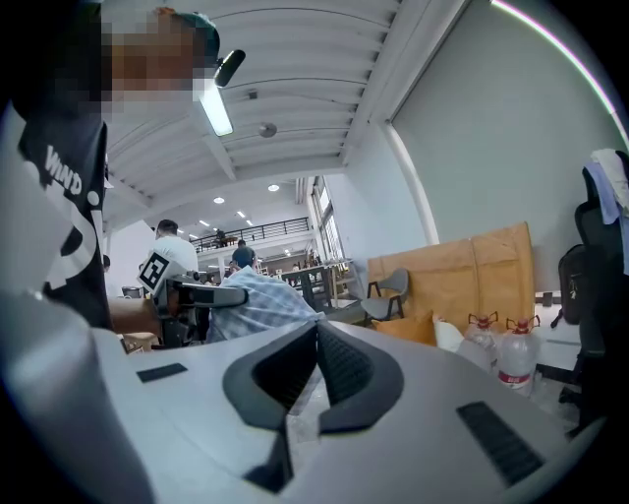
**Which of these is closer to the viewer: the spot at pixel (207, 181) or the cloth at (254, 304)?**
The cloth at (254, 304).

**Is the spot at pixel (423, 137) further away from the camera than the spot at pixel (350, 233)? (Y/N)**
N.

**How far away does the spot at pixel (397, 183) sit from the point where this was shot (centimeters)? Roughly is fine. Spell it out.**
One hundred forty-three centimetres.

**How much deeper does the spot at pixel (254, 121) sit in the image than the spot at pixel (420, 136) (centimeters)? Roughly is fine. Spell it out.**
Twenty-nine centimetres.

**The cloth at (254, 304) is how far from the spot at pixel (420, 136) (centimeters)? Roughly is fine. Spell it out.**
One hundred ninety centimetres.

**what depth is the spot at pixel (276, 111) at
Report lengths in centimeters. Roughly is fine. Spell it out.**
One hundred thirty-six centimetres.

**Calculate the distance from the spot at pixel (207, 181) to the spot at pixel (254, 121). Report lengths in centimeters. Roughly is fine. Spell it out.**
One hundred thirty-one centimetres.

